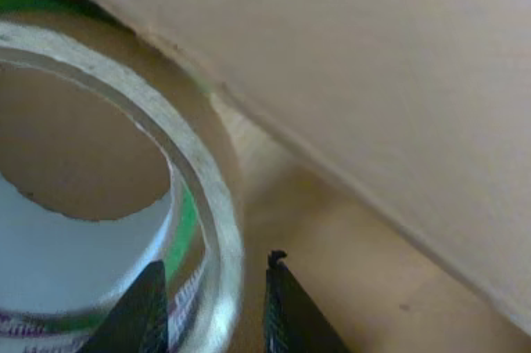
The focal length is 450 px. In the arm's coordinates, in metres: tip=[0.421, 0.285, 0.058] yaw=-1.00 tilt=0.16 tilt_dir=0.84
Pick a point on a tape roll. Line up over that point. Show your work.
Tape roll: pixel (65, 44)
Spot straight below the gripper: (216, 283)
Offset right in the picture: about -0.024 m
Offset up in the picture: about 0.051 m
Picture right, in the arm's axes = (cos(yaw), sin(yaw)) = (cos(-1.00), sin(-1.00)) = (0.540, -0.841)
Picture up, in the arm's axes = (-sin(yaw), cos(yaw)) = (0.841, 0.540)
Move = offset right * picture right + offset up * picture up = -0.024 * (0.540, -0.841) + 0.051 * (0.841, 0.540) = (0.030, 0.048) m
New position = tip + move = (0.421, 0.285) + (0.030, 0.048) = (0.451, 0.333) m
Distance to move = sqrt(0.030^2 + 0.048^2) = 0.057 m
Already lined up (within 0.02 m)? 0.057 >= 0.02, so no
